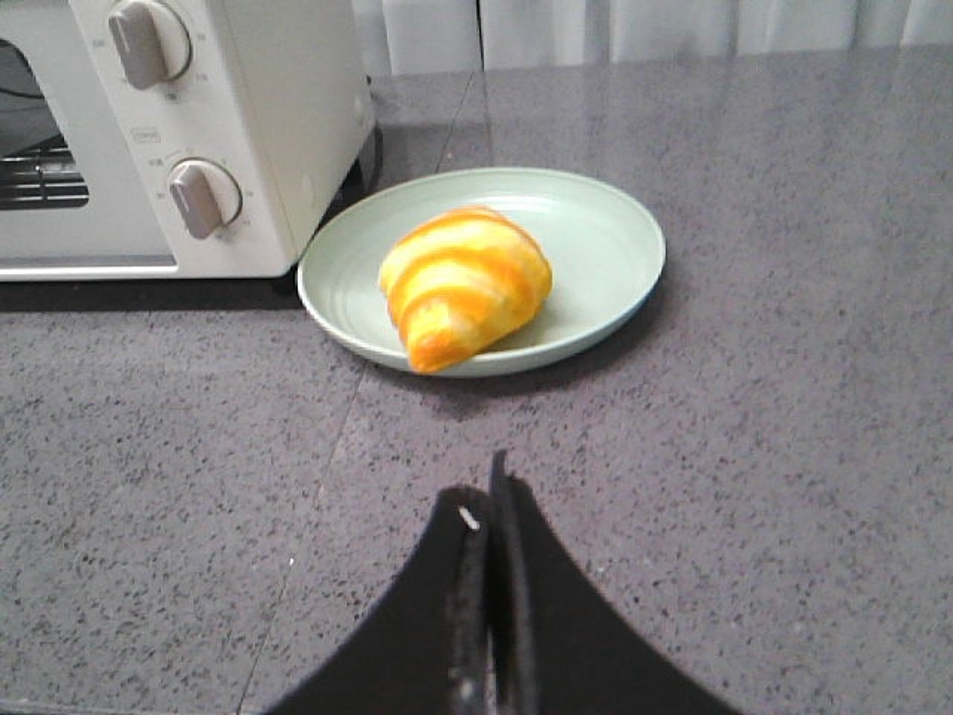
distance from fingertips to the bread at x=468, y=276? Measure in cm.
Answer:
About 21.1cm
Which way should I jog the tool to line it up with the plate at x=600, y=239, left or right?
Answer:
Right
Suppose you drive the end effector forward by 64cm. Would you still come up short of the plate at x=600, y=239? Write 1 for yes and 0 for no.
Answer:
0
